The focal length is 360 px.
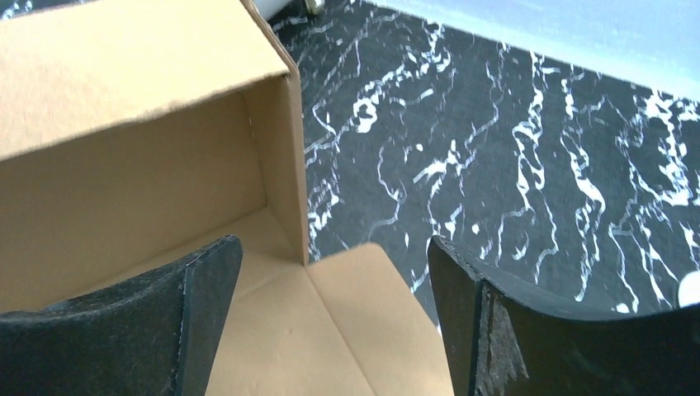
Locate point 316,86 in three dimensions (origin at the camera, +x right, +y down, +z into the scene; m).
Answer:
(-0.034, -0.117, 0.361)

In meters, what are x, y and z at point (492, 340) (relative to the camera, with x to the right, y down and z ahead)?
(0.034, 0.034, 0.087)

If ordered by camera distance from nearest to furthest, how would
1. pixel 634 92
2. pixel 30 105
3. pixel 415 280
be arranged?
1. pixel 30 105
2. pixel 415 280
3. pixel 634 92

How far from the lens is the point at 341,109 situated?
1.143 ft

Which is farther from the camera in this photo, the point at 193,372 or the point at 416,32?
the point at 416,32

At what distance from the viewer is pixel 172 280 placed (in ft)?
0.306

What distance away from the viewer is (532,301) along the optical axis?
0.078 meters

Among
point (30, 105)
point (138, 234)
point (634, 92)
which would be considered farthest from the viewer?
point (634, 92)

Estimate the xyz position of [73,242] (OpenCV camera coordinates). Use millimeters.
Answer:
(-162, 24, 207)

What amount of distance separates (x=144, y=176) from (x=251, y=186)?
7.3 centimetres

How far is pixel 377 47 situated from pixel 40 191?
33.5 centimetres

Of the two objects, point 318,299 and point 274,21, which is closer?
point 318,299

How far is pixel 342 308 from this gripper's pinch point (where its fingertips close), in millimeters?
120

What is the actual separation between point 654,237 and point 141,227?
400 millimetres

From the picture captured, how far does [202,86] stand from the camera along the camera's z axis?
10.4cm

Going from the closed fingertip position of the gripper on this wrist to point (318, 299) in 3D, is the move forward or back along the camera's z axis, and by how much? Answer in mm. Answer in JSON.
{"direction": "forward", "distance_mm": 106}

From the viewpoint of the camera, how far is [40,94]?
0.319 ft

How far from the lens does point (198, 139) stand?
0.665 ft

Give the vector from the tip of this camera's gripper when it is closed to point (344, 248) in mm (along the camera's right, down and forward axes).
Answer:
(3, 19, 127)

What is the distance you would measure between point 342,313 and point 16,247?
191mm

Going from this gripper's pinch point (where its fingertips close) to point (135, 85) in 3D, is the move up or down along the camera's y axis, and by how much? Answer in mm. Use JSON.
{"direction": "up", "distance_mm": 51}

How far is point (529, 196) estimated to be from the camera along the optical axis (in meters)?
0.313

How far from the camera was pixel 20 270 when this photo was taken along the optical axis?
20.1 centimetres

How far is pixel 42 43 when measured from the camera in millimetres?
107

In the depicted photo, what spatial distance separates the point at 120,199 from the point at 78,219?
0.024 m

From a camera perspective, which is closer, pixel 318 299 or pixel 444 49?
pixel 318 299

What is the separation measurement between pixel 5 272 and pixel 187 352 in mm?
173
